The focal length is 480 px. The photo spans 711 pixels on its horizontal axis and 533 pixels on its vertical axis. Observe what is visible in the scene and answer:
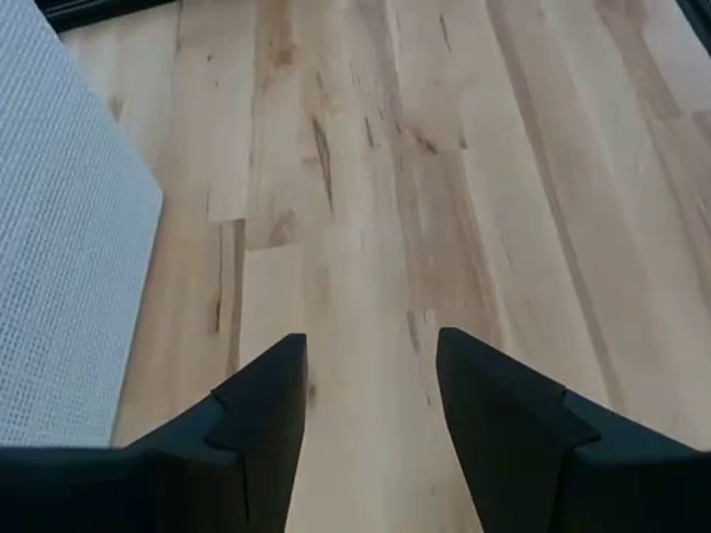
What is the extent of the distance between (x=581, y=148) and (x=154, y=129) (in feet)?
1.21

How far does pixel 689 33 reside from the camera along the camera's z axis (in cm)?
38.1

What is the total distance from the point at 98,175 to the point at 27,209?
0.231ft

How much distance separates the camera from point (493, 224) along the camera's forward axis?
336 millimetres

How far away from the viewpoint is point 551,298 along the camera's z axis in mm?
305

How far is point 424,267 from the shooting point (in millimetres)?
331

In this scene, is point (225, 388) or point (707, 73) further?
point (707, 73)

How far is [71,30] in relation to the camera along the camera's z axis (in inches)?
21.98

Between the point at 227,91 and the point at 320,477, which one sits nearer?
the point at 320,477

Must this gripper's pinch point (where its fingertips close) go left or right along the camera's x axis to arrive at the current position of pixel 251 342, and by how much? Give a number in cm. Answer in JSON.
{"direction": "left", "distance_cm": 7.7}

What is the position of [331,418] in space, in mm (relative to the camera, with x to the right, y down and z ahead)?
(-15, 94, 294)

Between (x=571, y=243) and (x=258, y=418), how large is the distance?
30.0cm

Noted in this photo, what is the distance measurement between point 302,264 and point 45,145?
0.18m

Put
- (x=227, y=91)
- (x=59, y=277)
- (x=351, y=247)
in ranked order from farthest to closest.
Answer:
(x=227, y=91) → (x=351, y=247) → (x=59, y=277)

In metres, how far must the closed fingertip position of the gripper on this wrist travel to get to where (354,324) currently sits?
0.21

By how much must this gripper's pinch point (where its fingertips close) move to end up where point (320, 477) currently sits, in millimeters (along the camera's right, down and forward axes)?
(-26, 104, 169)

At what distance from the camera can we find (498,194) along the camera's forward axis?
346 mm

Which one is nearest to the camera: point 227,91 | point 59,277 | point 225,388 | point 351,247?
point 225,388

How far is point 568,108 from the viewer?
14.56 inches

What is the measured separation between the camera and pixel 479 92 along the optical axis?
0.39 meters

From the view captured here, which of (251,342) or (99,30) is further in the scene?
(99,30)

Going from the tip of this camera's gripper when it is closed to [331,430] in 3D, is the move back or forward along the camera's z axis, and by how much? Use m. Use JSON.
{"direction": "forward", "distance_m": 0.181}

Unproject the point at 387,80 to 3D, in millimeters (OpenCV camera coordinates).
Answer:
(27, -161, 419)

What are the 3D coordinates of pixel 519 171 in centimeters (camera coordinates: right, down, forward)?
(11.8, -6.9, 35.3)

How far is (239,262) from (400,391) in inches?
6.08

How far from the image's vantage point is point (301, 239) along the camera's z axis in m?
0.36

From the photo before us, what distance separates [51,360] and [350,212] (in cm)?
21.7
